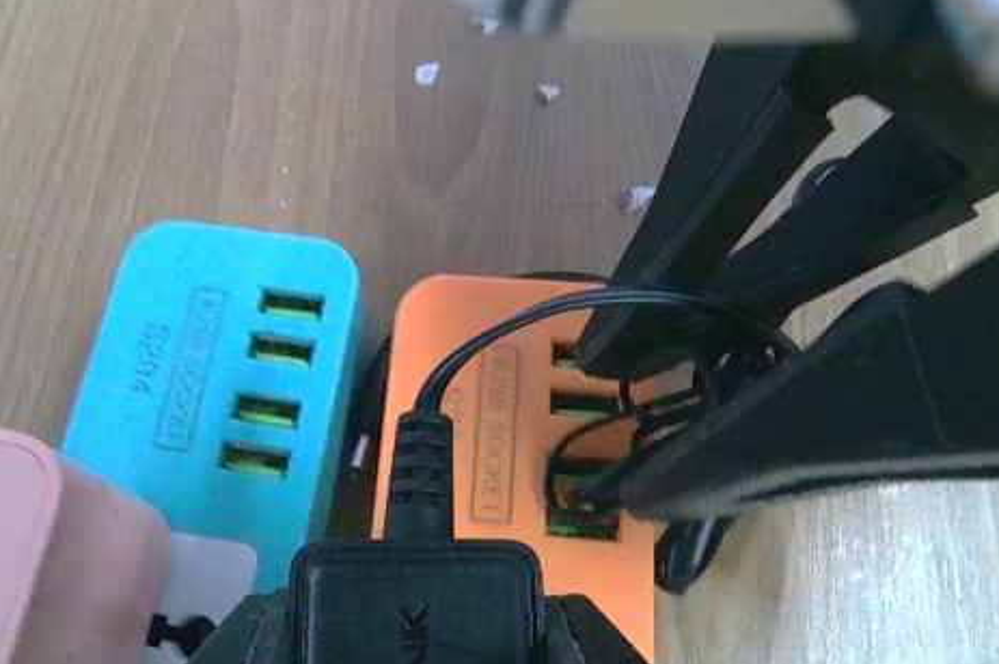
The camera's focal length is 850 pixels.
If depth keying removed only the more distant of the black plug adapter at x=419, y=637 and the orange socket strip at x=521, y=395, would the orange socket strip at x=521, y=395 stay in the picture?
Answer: no
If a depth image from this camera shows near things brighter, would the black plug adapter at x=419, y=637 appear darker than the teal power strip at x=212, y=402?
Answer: no
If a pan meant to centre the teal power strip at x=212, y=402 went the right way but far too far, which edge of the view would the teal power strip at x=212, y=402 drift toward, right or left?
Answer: right
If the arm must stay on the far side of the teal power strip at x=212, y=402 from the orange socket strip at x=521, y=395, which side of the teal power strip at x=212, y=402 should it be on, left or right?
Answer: left
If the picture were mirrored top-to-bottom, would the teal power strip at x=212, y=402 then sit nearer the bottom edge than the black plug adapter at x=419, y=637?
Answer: yes
